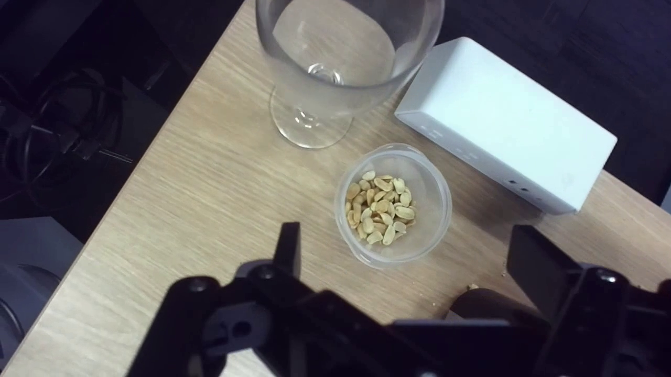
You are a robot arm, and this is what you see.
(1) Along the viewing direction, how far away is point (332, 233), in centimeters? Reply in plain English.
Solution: The distance between the lens and point (332, 233) is 36.0 centimeters.
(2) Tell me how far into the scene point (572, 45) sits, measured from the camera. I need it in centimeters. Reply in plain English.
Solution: Measured from the camera, point (572, 45) is 136.0 centimeters away.
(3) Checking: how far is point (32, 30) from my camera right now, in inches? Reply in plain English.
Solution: The estimated depth of point (32, 30) from the camera is 11.5 inches.
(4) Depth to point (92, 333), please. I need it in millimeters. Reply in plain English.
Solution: From the lens, point (92, 333) is about 329 millimeters away.
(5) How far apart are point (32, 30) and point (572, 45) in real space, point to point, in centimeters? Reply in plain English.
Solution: Measured point to point, point (32, 30) and point (572, 45) are 155.6 centimeters apart.
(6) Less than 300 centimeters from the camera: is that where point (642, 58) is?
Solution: yes
